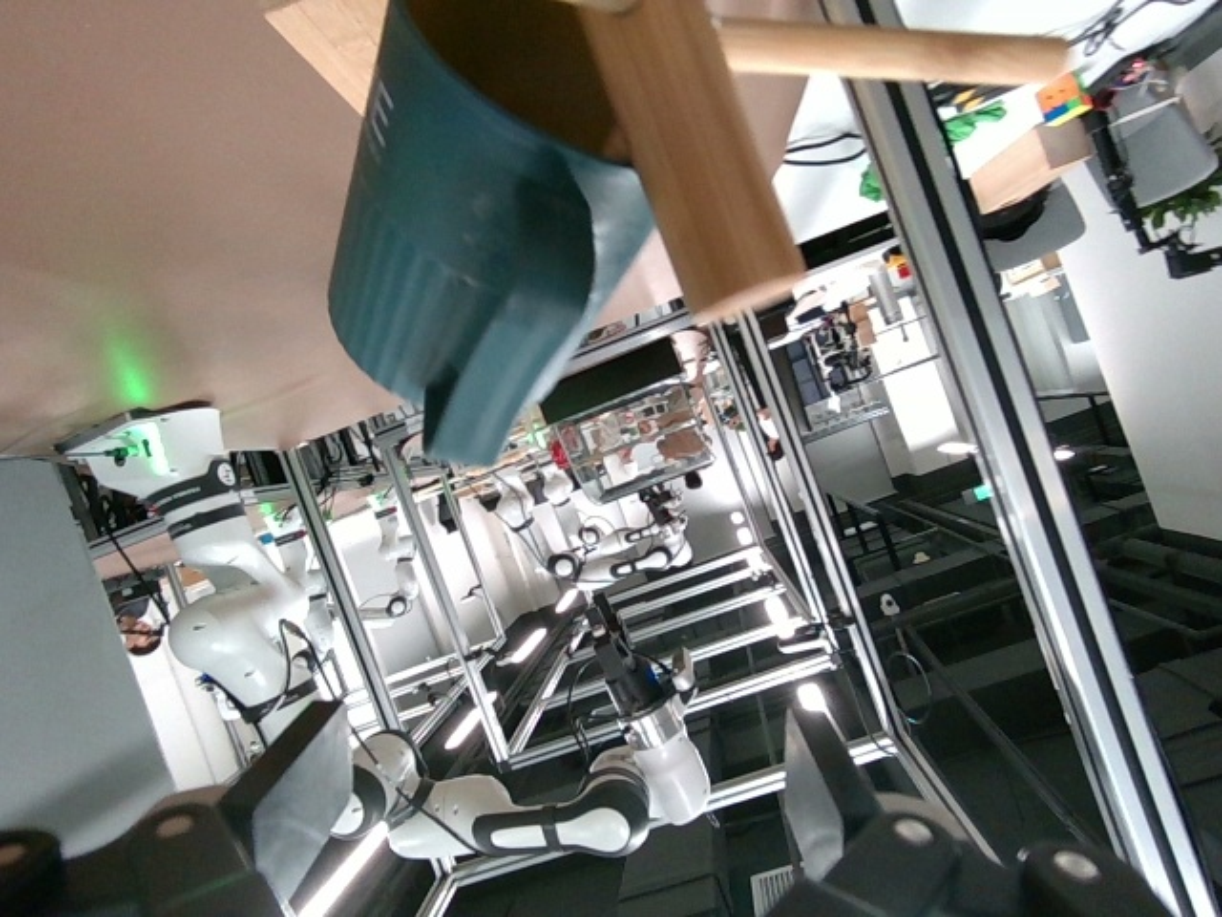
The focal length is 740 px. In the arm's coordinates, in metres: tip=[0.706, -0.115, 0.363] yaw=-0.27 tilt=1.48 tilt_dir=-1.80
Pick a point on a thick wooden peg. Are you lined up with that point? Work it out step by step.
Thick wooden peg: pixel (690, 163)
Spot straight below the gripper: (380, 264)
Gap right in the image ≈ 0.066 m
Gap up in the image ≈ 0.029 m
Image right, in the arm's axes = (cos(yaw), sin(yaw)) = (cos(-0.27), sin(-0.27)) = (0.964, -0.267)
Image up, in the arm's axes = (-sin(yaw), cos(yaw)) = (0.267, 0.964)
Move = gap right · image right + gap up · image up = 0.066 · (0.964, -0.267) + 0.029 · (0.267, 0.964) = (0.071, 0.010) m
New position = tip + move = (0.706, -0.115) + (0.071, 0.010) = (0.777, -0.105) m
Length of the move = √(0.071² + 0.010²) = 0.072 m
Lined up (within 0.02 m)? 0.072 ≥ 0.02, so no
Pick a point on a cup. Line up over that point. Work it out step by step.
Cup: pixel (478, 230)
Spot straight below the gripper: (380, 264)
Gap right in the image ≈ 0.024 m
Gap up in the image ≈ 0.012 m
Image right, in the arm's axes = (cos(yaw), sin(yaw)) = (cos(-0.27), sin(-0.27)) = (0.964, -0.267)
Image up, in the arm's axes = (-sin(yaw), cos(yaw)) = (0.267, 0.964)
Move = gap right · image right + gap up · image up = 0.024 · (0.964, -0.267) + 0.012 · (0.267, 0.964) = (0.026, 0.005) m
New position = tip + move = (0.706, -0.115) + (0.026, 0.005) = (0.732, -0.110) m
Length of the move = √(0.026² + 0.005²) = 0.026 m
Lined up before the move (within 0.02 m)? 0.026 ≥ 0.02, so no
